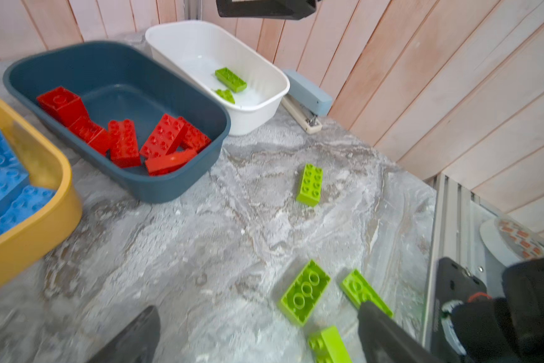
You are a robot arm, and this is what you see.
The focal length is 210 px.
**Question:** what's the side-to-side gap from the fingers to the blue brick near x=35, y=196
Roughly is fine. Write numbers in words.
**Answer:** Left: twenty-three centimetres

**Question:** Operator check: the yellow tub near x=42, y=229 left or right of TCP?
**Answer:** Left

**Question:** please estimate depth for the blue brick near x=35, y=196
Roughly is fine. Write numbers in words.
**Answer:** Twenty-two centimetres

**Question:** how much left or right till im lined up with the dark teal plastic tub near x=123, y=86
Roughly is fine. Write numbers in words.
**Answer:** Left: twenty-two centimetres

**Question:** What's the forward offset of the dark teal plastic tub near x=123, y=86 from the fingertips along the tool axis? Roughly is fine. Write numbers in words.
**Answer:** Thirty-four centimetres

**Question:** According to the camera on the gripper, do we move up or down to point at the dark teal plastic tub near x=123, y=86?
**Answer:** Up

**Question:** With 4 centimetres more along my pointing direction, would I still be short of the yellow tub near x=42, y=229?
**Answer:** Yes

